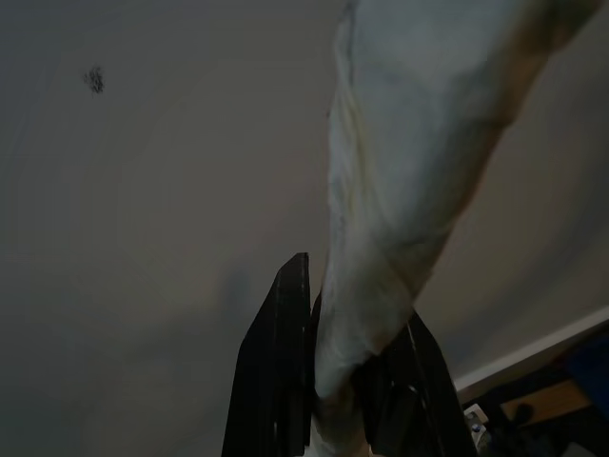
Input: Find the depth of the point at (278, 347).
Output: about 7.0 centimetres
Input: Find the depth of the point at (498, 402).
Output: about 68.8 centimetres
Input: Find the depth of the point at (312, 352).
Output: about 7.2 centimetres
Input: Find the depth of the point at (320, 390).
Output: about 7.1 centimetres
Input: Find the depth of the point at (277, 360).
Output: about 6.8 centimetres
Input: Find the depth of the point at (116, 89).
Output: about 23.3 centimetres
